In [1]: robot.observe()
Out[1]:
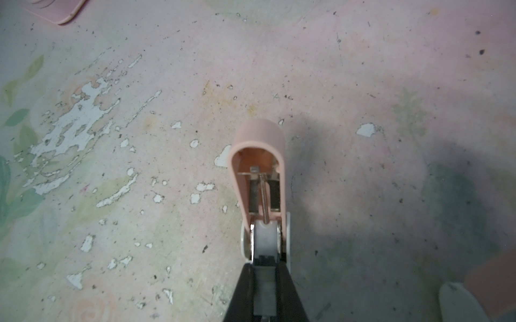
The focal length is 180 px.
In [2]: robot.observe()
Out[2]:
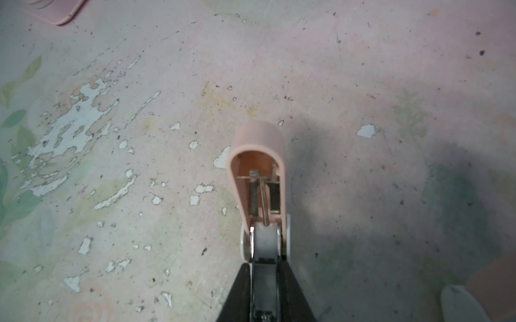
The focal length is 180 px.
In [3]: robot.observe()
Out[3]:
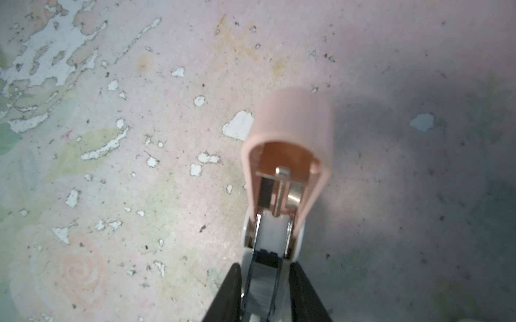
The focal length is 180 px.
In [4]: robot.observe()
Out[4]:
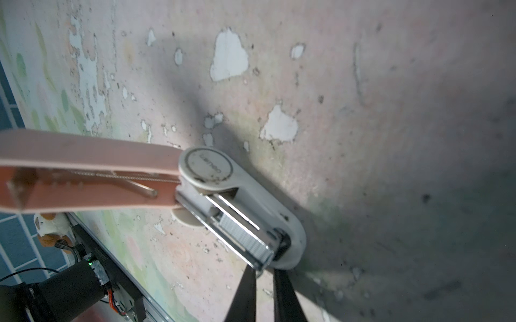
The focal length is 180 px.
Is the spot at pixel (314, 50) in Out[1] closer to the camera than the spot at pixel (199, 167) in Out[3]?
no
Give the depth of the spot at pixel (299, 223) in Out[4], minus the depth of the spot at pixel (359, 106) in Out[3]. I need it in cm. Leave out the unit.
-2
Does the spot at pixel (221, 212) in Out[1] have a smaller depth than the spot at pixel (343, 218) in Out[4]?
no
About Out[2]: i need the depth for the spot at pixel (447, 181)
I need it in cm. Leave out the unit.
11
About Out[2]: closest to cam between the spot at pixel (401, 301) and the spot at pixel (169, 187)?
spot at pixel (401, 301)
